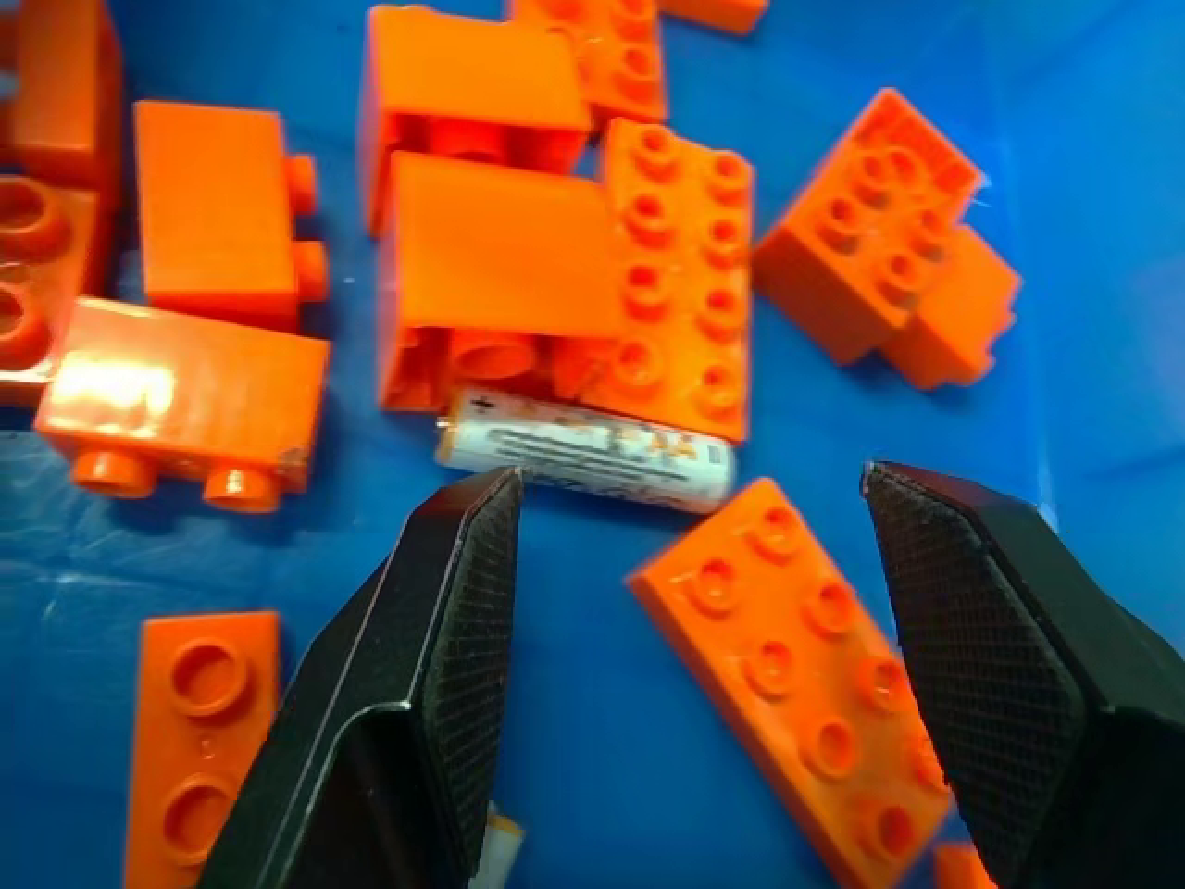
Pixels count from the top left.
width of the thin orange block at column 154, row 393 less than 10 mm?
nope
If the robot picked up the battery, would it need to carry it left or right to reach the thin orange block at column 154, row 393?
left
